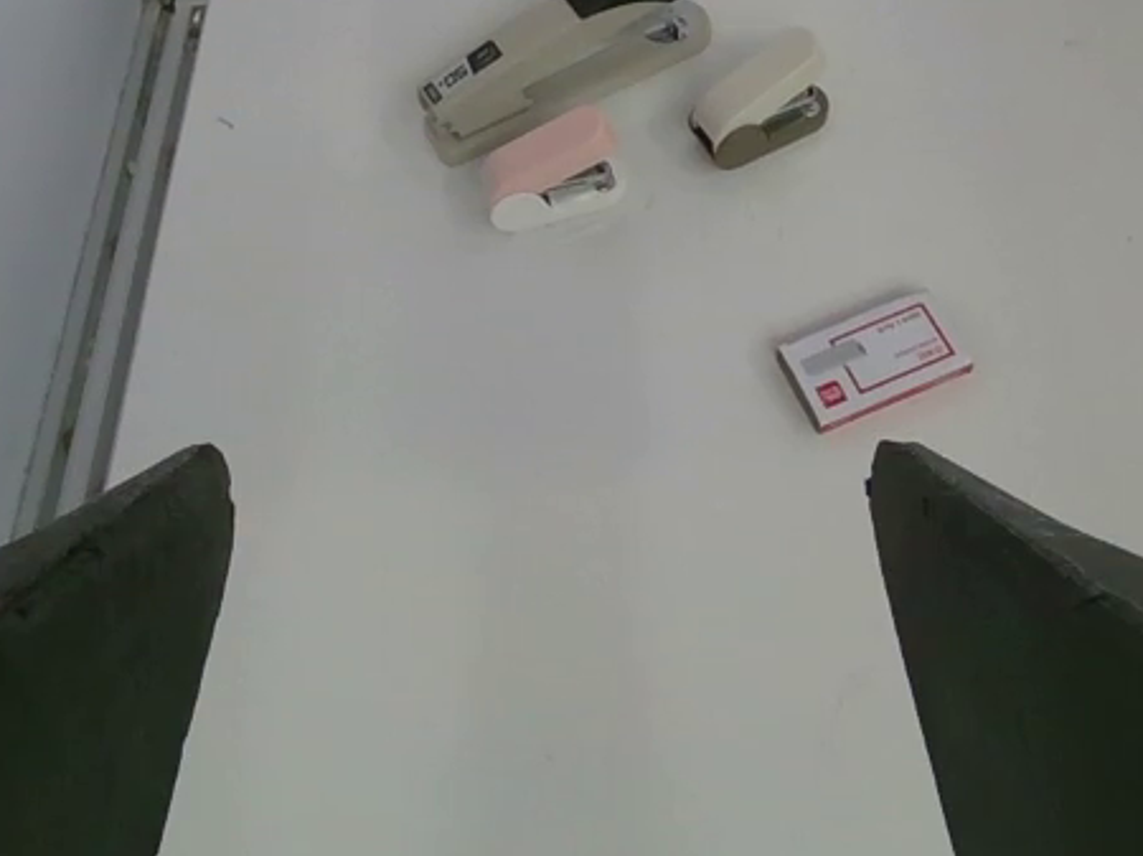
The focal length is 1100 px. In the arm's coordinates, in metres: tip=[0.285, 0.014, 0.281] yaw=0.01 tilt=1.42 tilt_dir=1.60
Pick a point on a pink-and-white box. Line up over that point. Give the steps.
Pink-and-white box: at (882, 356)
Spot straight below the gripper: (656, 790)
Error right in the picture ≈ 0.100 m
Error up in the picture ≈ 0.159 m
Picture right, in the arm's axes = (cos(yaw), sin(yaw)) = (cos(0.01), sin(0.01)) = (1.000, 0.010)
Picture up, in the arm's axes = (-sin(yaw), cos(yaw)) = (-0.010, 1.000)
Move = error right × picture right + error up × picture up = 0.100 × (1.000, 0.010) + 0.159 × (-0.010, 1.000) = (0.098, 0.160) m
Target = tip + move = (0.285, 0.014) + (0.098, 0.160) = (0.383, 0.174) m
Length of the move = √(0.098² + 0.160²) = 0.188 m
Lined up before the move (within 0.02 m)? 0.188 ≥ 0.02, so no
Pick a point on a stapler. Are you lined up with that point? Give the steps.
Stapler: at (621, 26)
Spot straight below the gripper: (656, 790)
Error right in the picture ≈ 0.002 m
Error up in the picture ≈ 0.330 m
Picture right, in the arm's axes = (cos(yaw), sin(yaw)) = (cos(0.01), sin(0.01)) = (1.000, 0.010)
Picture up, in the arm's axes = (-sin(yaw), cos(yaw)) = (-0.010, 1.000)
Move = error right × picture right + error up × picture up = 0.002 × (1.000, 0.010) + 0.330 × (-0.010, 1.000) = (-0.001, 0.330) m
Target = tip + move = (0.285, 0.014) + (-0.001, 0.330) = (0.284, 0.344) m
Length of the move = √((-0.001)² + 0.330²) = 0.330 m
Lined up (within 0.02 m)? 0.330 ≥ 0.02, so no
